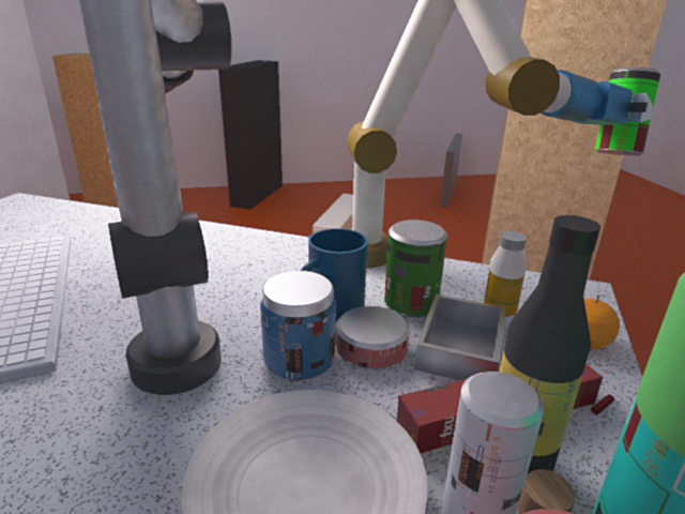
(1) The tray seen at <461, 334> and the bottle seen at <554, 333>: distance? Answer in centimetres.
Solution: 26.0 cm
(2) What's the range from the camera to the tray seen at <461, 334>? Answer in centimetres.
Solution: 61.5 cm
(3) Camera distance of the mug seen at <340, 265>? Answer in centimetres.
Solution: 60.0 cm
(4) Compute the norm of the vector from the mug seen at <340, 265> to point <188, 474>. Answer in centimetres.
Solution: 28.7 cm
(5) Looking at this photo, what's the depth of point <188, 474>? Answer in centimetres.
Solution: 39.9 cm
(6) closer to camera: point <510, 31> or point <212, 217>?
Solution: point <510, 31>
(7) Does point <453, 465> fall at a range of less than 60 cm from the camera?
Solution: yes
